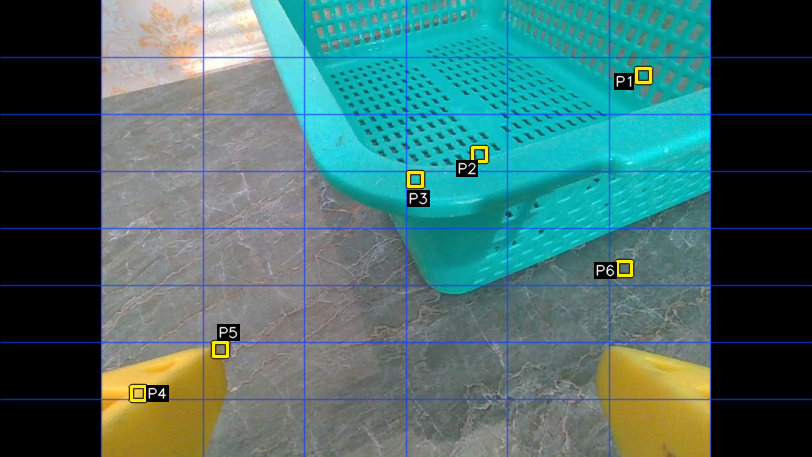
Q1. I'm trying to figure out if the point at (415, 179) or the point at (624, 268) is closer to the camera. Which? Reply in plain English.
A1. The point at (415, 179), I think.

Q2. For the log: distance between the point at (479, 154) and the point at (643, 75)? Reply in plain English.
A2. I'd say 12.6 centimetres.

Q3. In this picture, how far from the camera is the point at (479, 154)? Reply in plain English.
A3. Depth: 25.0 centimetres.

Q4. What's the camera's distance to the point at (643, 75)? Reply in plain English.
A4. Around 25.3 centimetres.

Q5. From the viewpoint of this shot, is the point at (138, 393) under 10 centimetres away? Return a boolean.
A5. True

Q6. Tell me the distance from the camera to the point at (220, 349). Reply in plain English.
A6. Around 17.2 centimetres.

